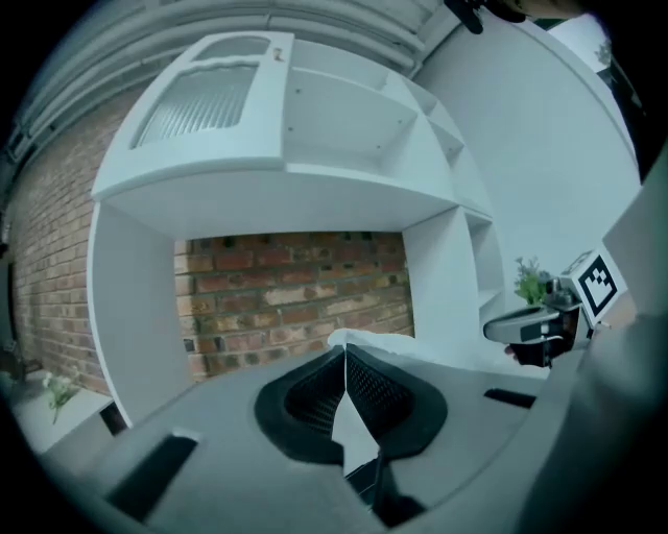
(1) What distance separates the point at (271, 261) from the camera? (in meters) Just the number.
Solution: 0.437
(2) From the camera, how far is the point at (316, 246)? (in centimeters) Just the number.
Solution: 48.7
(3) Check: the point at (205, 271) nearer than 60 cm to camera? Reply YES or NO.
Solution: YES
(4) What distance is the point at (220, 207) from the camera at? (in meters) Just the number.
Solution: 0.214
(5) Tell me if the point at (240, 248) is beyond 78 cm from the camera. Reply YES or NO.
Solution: NO
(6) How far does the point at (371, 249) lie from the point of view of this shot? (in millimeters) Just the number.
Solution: 556
